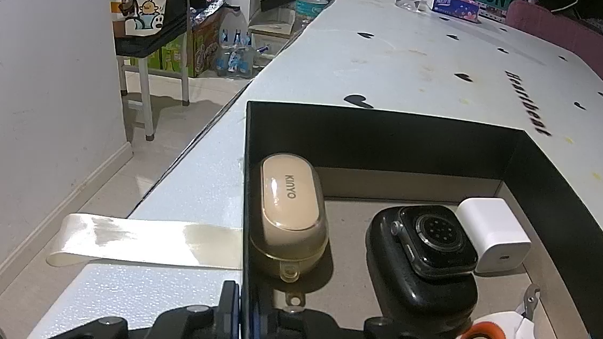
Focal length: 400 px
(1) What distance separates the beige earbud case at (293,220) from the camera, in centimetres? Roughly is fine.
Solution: About 19 centimetres.
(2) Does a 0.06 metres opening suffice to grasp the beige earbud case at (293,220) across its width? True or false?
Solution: true
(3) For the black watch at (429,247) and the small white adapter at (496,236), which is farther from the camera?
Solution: The small white adapter sits farther back.
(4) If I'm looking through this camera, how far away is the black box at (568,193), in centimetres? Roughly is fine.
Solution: It's about 18 centimetres away.
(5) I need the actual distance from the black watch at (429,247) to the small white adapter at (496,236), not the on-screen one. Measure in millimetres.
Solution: It's about 66 millimetres.
